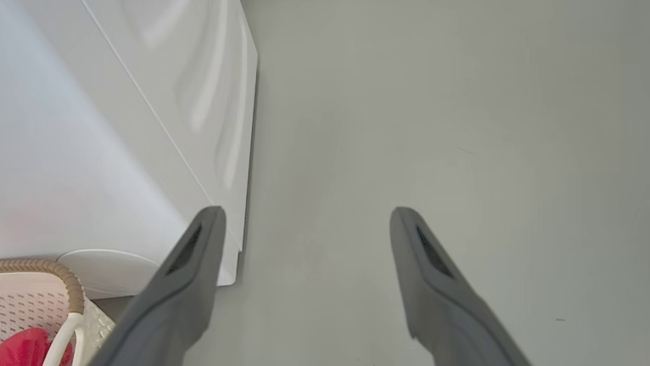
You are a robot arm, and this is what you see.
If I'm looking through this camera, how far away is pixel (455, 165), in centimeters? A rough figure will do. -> 50 centimeters
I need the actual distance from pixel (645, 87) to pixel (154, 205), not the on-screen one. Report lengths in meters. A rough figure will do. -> 0.57 meters
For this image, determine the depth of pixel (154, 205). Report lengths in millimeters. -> 309 millimeters
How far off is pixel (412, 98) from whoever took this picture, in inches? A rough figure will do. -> 23 inches
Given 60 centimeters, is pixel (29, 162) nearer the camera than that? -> yes
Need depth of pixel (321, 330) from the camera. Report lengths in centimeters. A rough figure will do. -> 42 centimeters
